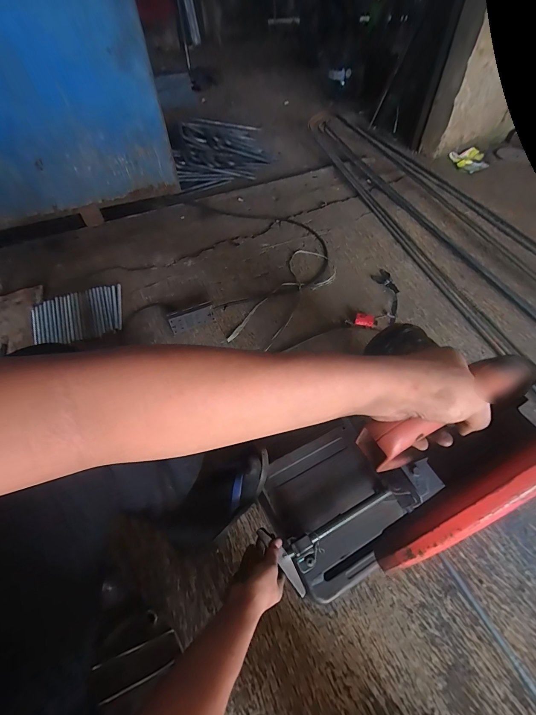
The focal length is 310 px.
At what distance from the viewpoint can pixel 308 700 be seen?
1.621ft

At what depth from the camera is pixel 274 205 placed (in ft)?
4.276

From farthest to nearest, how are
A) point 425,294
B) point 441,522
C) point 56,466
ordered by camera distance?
point 425,294
point 441,522
point 56,466

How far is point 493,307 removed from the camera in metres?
0.948

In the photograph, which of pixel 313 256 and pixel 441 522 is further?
pixel 313 256

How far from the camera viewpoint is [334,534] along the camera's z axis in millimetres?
553

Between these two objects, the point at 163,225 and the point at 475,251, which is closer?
the point at 475,251

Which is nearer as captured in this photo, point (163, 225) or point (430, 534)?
point (430, 534)

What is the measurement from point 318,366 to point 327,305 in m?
0.785

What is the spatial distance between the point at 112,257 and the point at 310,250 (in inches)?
29.49

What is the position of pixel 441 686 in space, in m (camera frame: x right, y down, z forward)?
(0.284, 0.538, 0.500)

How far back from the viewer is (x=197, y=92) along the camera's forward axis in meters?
2.012

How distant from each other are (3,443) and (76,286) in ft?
3.919

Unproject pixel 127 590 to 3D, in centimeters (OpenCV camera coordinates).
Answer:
(-26.0, 43.0, 56.4)

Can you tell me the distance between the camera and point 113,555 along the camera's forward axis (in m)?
0.582

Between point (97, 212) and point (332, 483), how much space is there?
1.280 meters

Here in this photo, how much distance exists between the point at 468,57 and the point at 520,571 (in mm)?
1681

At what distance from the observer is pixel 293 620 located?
1.812 feet

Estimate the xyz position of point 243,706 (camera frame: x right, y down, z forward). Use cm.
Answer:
(-4.0, 56.4, 49.4)

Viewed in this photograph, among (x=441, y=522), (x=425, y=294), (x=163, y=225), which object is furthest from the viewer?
(x=163, y=225)

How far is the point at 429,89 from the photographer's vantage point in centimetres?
133.1

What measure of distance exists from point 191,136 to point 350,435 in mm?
1418

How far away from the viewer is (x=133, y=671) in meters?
0.444
